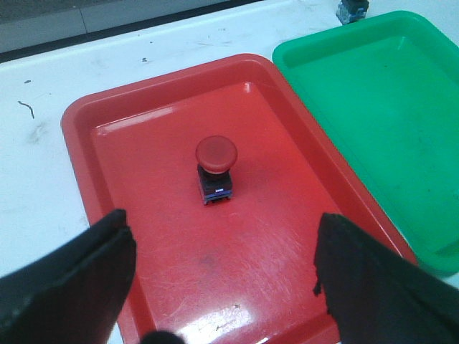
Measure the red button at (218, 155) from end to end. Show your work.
Real size ≈ 3.7 cm
Endpoints: (202, 139), (230, 167)
Apparent size = √((230 - 202)² + (167 - 139)²) = 40 px
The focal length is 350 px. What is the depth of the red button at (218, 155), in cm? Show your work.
Distance = focal length × real size / apparent size = 350 × 3.7 / 40 = 32.4 cm
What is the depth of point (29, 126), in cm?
41.1
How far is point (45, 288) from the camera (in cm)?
6.6
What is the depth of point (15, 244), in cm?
33.6
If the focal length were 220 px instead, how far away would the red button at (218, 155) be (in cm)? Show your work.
Distance = focal length × real size / apparent size = 220 × 3.7 / 40 = 20.4 cm
